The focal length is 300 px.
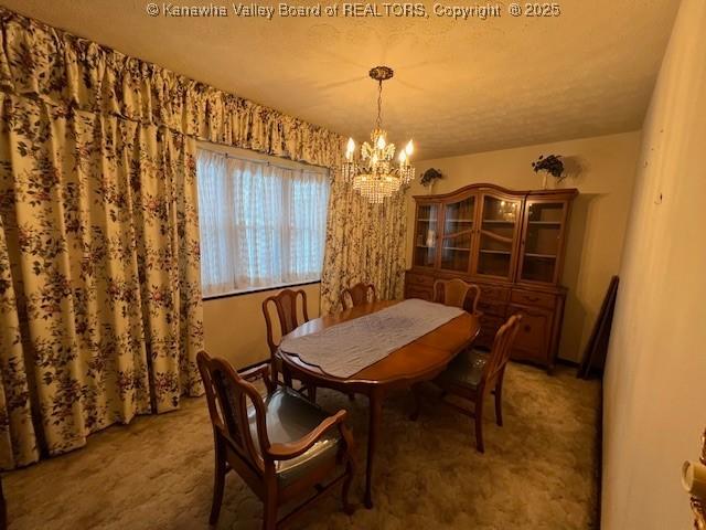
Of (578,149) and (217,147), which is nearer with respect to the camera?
(217,147)

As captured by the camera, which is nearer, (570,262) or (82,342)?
(82,342)

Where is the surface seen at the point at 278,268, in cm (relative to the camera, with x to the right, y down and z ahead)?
(-76, 4, 310)

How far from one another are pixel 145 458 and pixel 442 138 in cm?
361

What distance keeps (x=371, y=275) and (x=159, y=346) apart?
247 cm

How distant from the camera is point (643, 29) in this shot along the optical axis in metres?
1.42

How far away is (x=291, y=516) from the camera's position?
123 centimetres

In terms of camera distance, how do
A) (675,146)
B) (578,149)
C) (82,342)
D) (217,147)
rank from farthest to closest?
(578,149) > (217,147) > (82,342) > (675,146)

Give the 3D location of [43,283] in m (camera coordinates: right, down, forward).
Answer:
(-1.70, 0.10, 1.66)

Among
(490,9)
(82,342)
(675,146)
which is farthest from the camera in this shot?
(82,342)

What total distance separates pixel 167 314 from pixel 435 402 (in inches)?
85.8

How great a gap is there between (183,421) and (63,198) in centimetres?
161

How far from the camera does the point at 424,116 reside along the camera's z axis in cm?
262

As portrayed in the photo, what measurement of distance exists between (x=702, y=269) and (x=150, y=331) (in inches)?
104

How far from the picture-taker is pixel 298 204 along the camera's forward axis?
10.4 ft

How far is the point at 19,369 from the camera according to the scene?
5.28 ft

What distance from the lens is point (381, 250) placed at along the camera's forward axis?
160 inches

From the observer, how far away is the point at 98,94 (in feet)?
5.82

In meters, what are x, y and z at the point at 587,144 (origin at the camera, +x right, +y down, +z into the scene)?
(2.37, -1.22, 3.05)

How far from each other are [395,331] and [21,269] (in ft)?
7.14

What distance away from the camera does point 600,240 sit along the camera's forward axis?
3072mm

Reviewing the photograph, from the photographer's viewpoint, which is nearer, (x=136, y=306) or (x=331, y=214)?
(x=136, y=306)

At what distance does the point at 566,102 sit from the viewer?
2252mm
